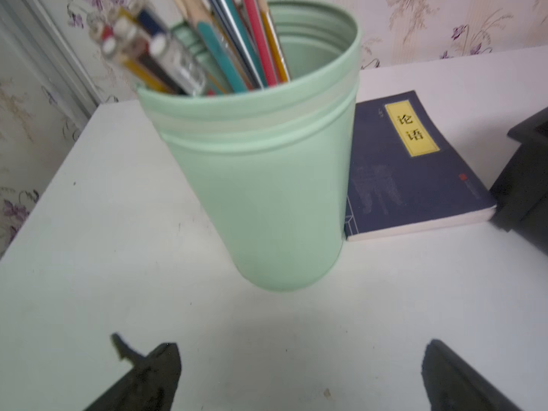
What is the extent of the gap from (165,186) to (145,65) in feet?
0.753

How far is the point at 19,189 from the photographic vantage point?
0.353 meters

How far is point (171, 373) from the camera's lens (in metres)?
0.095

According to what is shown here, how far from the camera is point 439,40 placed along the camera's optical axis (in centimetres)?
40.2

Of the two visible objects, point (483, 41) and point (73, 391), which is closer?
point (73, 391)

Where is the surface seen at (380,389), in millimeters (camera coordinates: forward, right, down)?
(154, 69, 110)

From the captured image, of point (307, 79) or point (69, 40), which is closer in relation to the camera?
point (307, 79)

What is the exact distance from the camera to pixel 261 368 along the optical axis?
0.175m

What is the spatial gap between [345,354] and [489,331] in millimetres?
101

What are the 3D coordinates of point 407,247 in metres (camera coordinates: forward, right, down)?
(0.207, 0.116, 0.034)

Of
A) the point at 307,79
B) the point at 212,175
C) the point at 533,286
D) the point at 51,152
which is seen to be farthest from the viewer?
the point at 51,152

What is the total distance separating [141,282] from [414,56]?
0.503m

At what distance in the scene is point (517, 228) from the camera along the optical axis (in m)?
0.192

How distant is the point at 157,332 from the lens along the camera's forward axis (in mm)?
203

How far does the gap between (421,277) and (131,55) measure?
0.708ft

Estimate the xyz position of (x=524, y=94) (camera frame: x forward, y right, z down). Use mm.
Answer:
(305, 333, -138)

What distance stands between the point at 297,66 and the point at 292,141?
9.4 centimetres

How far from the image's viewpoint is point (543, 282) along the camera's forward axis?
0.170 meters

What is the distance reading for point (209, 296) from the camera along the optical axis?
213 mm

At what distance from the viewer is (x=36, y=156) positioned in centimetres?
37.9

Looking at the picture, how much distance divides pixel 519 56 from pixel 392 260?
0.421 m

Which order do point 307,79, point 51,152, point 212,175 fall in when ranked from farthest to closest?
point 51,152, point 212,175, point 307,79
